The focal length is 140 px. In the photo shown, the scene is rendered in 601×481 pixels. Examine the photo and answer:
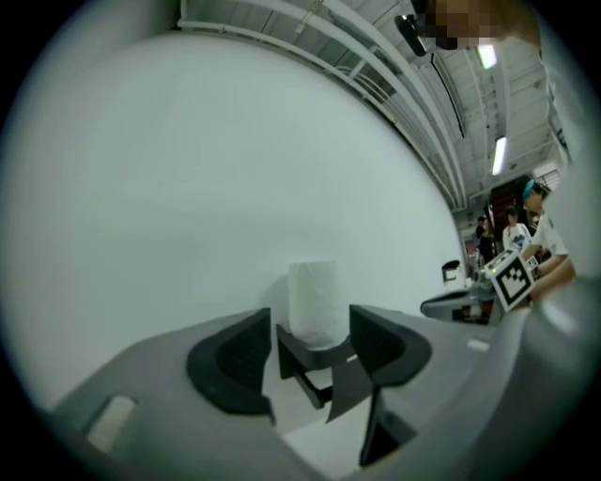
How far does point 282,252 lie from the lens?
24.8 cm

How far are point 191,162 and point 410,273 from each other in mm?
770

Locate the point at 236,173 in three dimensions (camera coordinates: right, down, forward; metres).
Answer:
(-0.127, -0.122, 0.235)

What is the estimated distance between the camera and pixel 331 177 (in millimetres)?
378

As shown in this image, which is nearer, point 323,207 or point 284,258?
point 284,258

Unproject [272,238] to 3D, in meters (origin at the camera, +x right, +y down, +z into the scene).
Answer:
(-0.056, -0.001, 0.245)

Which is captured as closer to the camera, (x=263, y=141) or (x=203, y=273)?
(x=203, y=273)

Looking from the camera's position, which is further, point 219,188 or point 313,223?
point 313,223

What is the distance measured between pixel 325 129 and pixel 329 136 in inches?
1.58

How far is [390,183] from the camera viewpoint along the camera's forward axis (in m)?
0.602

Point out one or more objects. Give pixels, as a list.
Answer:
- roll [315,302]

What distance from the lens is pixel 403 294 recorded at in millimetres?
442

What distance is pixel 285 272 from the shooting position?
0.241 metres

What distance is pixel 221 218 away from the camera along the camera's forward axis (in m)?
0.206

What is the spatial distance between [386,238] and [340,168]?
28.3cm

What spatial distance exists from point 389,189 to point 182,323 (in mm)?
785

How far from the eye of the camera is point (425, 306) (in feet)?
0.655

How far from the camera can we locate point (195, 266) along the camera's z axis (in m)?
0.171
